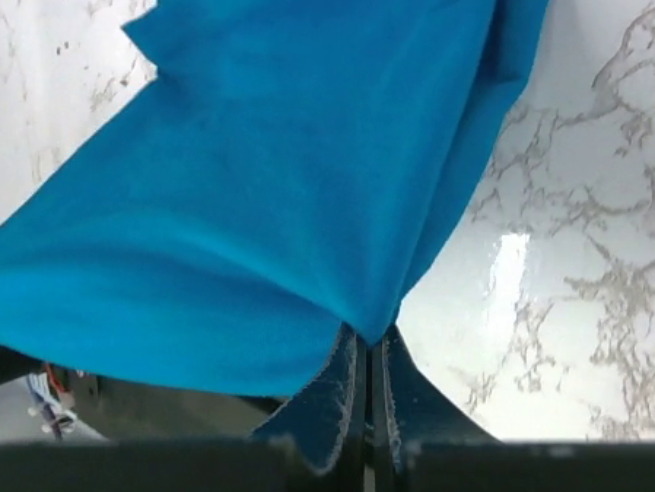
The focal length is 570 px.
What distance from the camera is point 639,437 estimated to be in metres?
0.221

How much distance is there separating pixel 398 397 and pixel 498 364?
179mm

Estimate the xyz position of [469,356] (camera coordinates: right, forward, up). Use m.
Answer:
(0.067, 0.265, -0.053)

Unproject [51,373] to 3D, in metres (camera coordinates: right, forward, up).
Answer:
(-0.252, 0.544, -0.117)

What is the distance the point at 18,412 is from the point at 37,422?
3.6cm

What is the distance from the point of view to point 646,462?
31 mm

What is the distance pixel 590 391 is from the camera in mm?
230

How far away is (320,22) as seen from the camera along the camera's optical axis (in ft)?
0.851

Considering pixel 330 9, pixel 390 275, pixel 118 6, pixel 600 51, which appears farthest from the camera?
pixel 118 6

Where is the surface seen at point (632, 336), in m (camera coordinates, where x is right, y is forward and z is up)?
(0.120, 0.214, -0.036)

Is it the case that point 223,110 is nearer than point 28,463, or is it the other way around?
point 28,463

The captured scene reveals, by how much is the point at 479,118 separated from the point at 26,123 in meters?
0.405

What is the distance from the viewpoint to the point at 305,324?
16.1 cm

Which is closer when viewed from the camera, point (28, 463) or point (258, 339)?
point (28, 463)

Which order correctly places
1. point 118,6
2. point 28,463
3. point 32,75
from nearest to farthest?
point 28,463 → point 118,6 → point 32,75

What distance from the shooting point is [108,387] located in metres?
0.491

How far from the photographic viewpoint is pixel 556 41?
208 mm

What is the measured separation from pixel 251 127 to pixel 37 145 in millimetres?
289

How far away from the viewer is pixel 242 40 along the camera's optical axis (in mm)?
286

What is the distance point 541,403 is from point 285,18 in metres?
0.212

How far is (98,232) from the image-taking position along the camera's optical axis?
20.9 cm

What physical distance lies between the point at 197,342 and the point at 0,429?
581 millimetres

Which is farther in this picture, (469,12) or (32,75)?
(32,75)
